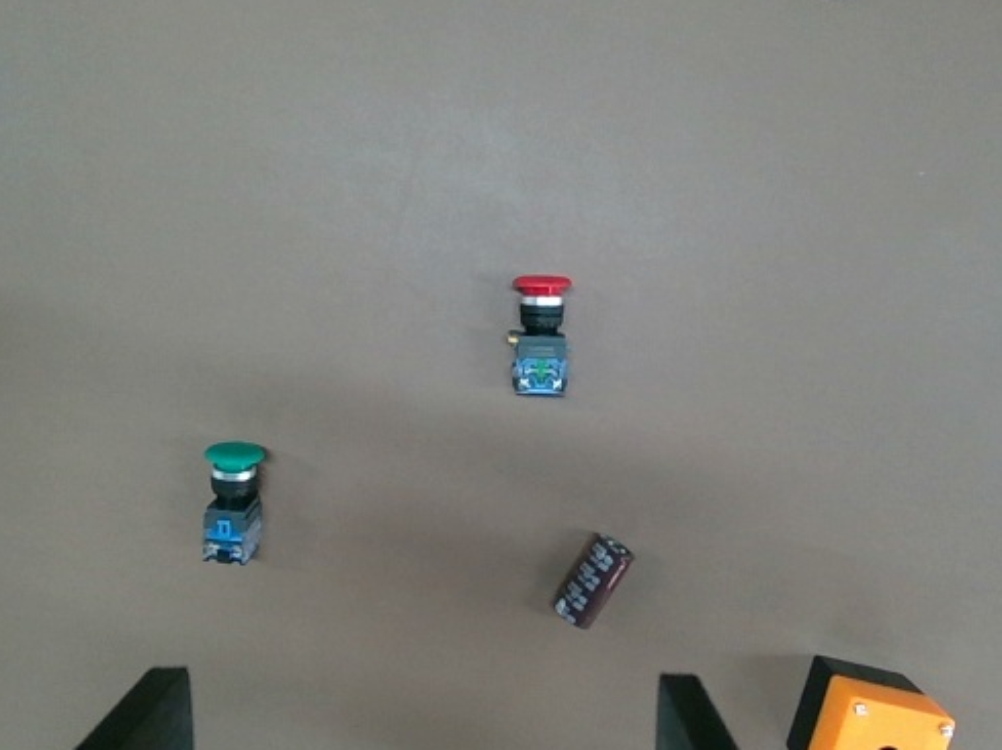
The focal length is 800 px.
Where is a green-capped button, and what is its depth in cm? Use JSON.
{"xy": [230, 457], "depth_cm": 52.7}
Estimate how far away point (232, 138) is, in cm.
53.1
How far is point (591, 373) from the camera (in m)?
0.551
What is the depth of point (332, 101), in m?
0.526
